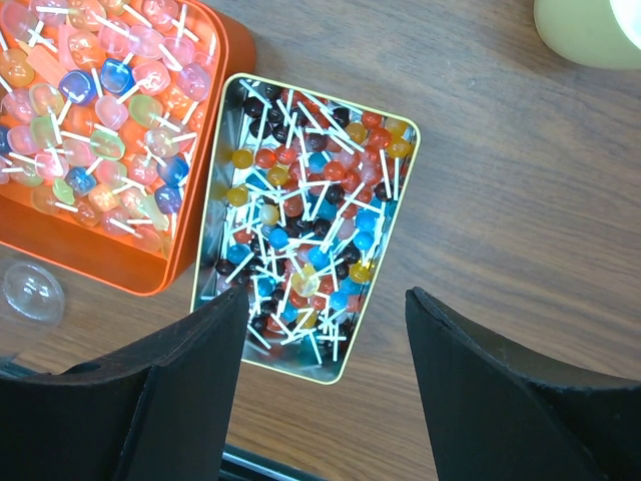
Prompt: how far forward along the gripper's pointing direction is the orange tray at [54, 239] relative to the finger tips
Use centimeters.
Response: 10.4 centimeters.

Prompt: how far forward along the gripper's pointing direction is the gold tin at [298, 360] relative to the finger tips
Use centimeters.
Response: 4.7 centimeters.

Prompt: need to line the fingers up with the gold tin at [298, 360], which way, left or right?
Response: Left.

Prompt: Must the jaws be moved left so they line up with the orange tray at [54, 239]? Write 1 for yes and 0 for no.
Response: 1

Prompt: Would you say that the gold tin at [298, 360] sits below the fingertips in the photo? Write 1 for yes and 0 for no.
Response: 1.

